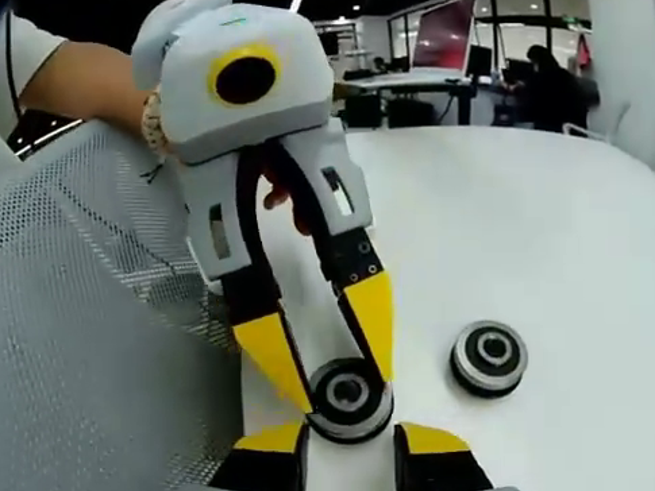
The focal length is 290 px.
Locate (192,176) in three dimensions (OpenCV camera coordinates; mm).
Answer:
(-66, -35, 126)

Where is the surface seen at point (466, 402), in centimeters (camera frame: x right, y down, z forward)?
(7.1, 8.0, 11.8)

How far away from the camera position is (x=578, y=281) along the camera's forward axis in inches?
6.52

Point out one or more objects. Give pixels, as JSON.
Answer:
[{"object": "dark ring", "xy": [463, 360]}]

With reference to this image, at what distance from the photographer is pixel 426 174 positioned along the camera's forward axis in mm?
345

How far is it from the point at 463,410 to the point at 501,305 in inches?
3.26

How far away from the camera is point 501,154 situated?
0.405 meters

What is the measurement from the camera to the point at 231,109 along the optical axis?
0.102 m

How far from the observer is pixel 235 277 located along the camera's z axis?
117 mm

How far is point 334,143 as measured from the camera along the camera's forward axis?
13.5 cm

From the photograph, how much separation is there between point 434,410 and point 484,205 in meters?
0.228

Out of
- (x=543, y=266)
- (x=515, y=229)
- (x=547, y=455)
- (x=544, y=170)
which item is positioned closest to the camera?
(x=547, y=455)

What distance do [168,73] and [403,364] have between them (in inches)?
7.12

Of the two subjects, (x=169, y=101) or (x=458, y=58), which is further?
(x=458, y=58)

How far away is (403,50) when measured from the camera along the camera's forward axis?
374.3 cm

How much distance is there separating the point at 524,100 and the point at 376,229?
75.79 inches

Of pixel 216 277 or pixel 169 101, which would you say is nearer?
pixel 169 101

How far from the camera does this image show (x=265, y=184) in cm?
38.4
